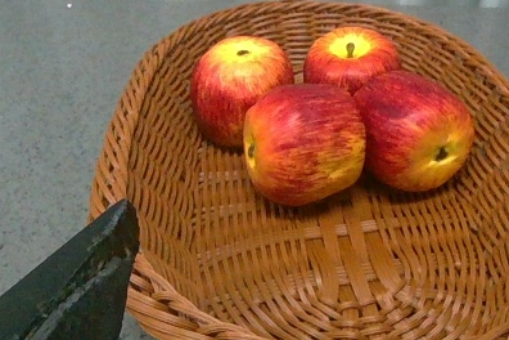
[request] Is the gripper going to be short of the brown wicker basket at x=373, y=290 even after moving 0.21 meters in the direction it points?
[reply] No.
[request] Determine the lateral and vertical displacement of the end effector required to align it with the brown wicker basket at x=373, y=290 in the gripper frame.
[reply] You'd move 2.8 centimeters to the right and 13.8 centimeters down.
